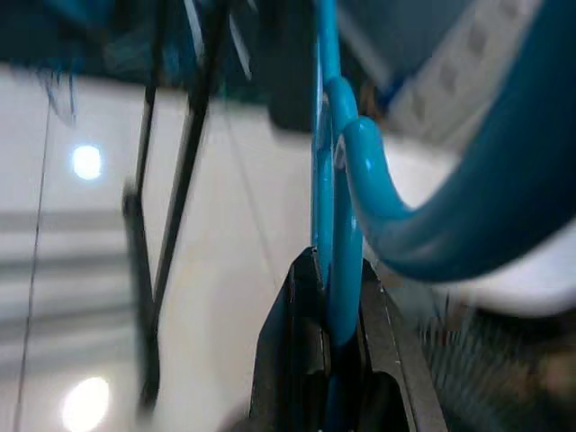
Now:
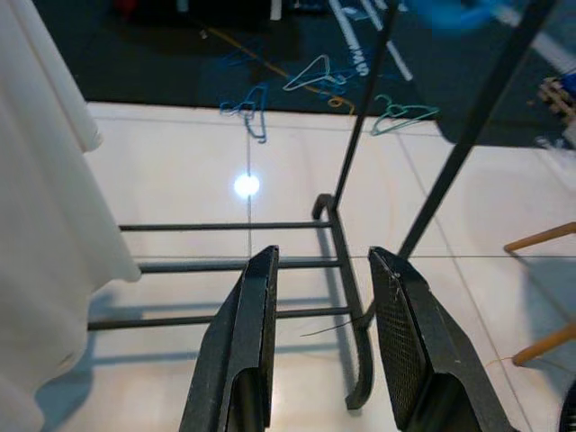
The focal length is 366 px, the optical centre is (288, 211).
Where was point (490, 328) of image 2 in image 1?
hidden
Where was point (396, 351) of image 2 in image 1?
on the gripper
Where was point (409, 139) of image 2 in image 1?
[239, 124]
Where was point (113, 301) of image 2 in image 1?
out of view
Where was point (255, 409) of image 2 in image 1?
on the gripper
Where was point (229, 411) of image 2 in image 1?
on the gripper
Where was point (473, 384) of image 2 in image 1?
on the gripper
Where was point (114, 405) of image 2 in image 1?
out of view
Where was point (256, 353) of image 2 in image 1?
on the gripper
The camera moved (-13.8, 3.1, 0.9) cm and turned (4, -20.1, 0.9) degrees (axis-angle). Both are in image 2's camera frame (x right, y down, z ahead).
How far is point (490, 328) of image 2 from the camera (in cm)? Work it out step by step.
In image 1: hidden, so can't triangulate
Estimated depth ≈ 81.7 cm
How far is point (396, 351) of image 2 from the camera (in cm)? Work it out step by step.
In image 1: it moves with the camera, so can't triangulate
Estimated depth ≈ 8.5 cm
